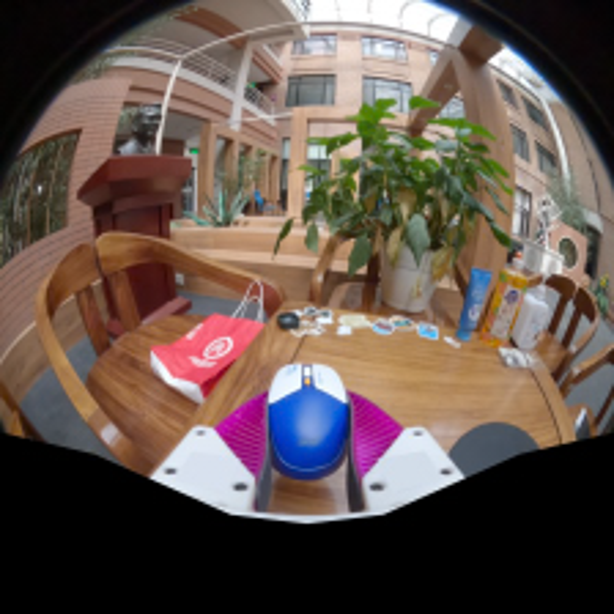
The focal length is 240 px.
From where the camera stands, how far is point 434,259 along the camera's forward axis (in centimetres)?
76.9

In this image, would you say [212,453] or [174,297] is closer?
[212,453]

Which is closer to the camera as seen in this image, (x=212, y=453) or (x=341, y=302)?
(x=212, y=453)

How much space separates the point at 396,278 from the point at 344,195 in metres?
0.454

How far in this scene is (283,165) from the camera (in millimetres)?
7199

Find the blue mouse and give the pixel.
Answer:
[308,426]

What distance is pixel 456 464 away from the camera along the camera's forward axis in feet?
0.626

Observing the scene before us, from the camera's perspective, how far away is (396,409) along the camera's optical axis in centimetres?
28.6

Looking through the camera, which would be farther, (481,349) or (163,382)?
(163,382)

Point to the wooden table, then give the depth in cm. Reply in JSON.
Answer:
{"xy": [412, 379], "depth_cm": 34.2}

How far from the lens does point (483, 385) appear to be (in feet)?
1.037

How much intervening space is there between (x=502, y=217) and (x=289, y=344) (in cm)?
164.0

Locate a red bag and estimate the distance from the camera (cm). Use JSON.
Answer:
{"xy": [204, 352], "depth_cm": 58.2}

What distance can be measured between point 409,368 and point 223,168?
261.88 inches

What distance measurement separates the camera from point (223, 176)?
5.186 metres

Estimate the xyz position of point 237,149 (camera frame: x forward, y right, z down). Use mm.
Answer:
(5145, -1858, -4144)

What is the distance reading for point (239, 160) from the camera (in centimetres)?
538.0

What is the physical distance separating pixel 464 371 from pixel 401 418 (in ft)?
0.598

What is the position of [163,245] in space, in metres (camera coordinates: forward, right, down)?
(0.735, -0.522, -0.220)

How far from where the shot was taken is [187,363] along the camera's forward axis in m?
0.514

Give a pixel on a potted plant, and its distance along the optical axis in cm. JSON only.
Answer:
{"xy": [407, 193], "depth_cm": 72.7}

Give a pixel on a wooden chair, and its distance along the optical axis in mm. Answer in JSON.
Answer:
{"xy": [121, 302], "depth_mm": 650}
